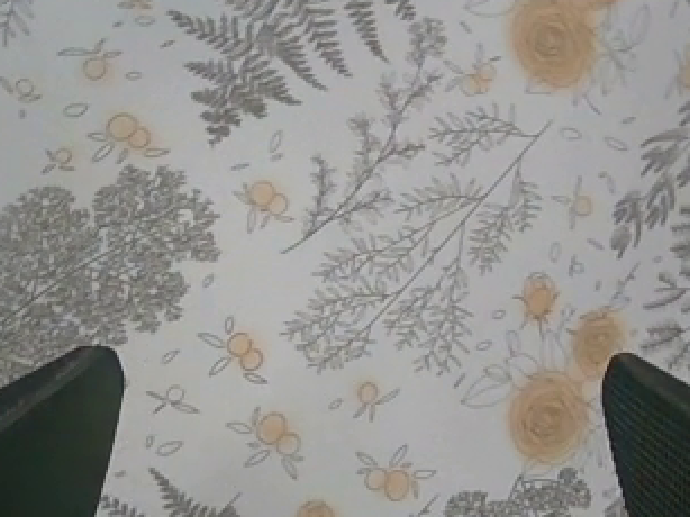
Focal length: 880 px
Pixel x=592, y=95 is how far from pixel x=414, y=198 (centimetres)?
10.2
Please report how much more distance separates the camera from pixel x=623, y=171 than from pixel x=61, y=259. Report lengths in centimetres.
8.0
how far is it pixel x=623, y=171 to pixel x=61, y=259
Report lengths in centimetres.
25.3
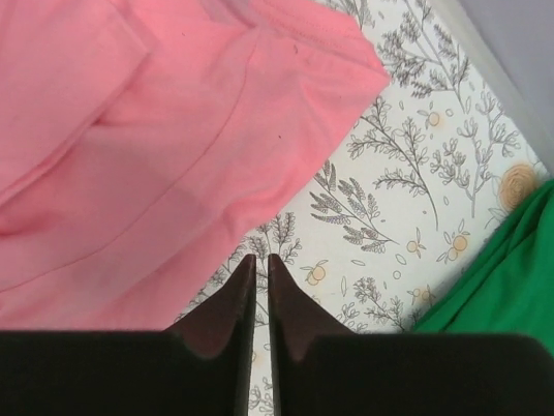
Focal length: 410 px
Pixel x=517, y=172 is how far from pixel x=10, y=52 (centimetres)?
34.1
Please report how much more distance separates the camera from pixel x=310, y=280 than from pixel x=226, y=325. Report lengths in centimetres.
18.5
how far is it pixel x=2, y=159 to pixel x=226, y=325
Report lengths in centimetres.
17.5
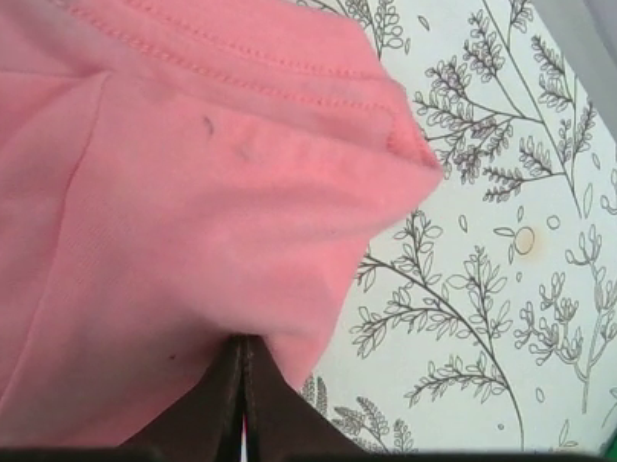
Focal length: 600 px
Pixel x=358, y=14 is how far from pixel x=8, y=52 (centimetres)?
8.4
how far is it pixel x=523, y=0 to pixel x=100, y=83
Report lengths in centimetres.
12.6
